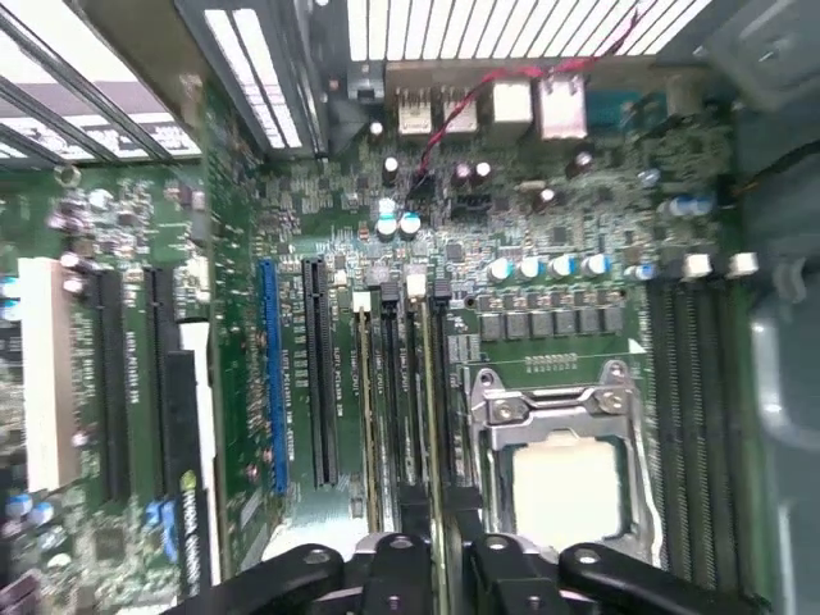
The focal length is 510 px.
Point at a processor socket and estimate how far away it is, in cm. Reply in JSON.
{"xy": [563, 468], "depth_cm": 20.5}
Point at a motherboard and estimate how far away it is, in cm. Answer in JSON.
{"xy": [551, 218], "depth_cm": 21.6}
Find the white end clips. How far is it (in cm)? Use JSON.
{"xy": [413, 286], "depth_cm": 19.2}
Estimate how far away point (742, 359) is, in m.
0.22
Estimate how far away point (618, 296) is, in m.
0.22
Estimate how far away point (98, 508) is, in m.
0.20
